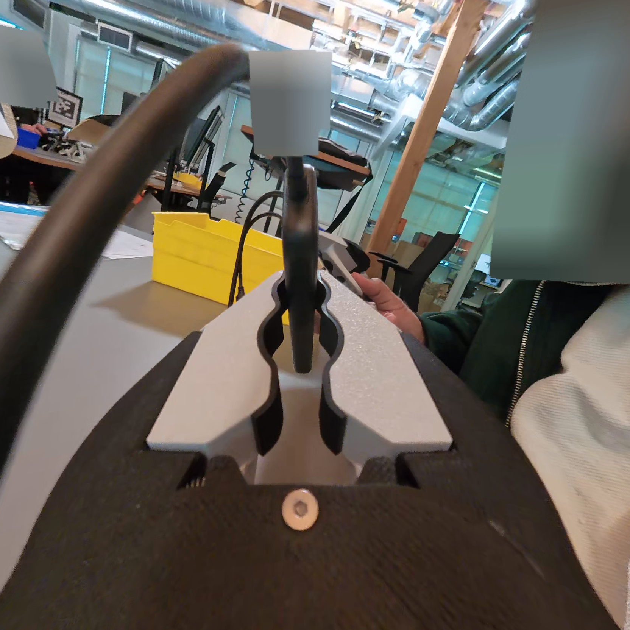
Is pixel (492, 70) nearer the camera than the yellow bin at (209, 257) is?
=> no
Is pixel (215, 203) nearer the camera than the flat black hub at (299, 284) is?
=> no
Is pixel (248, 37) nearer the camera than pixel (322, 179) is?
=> no
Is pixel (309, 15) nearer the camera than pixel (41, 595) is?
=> no
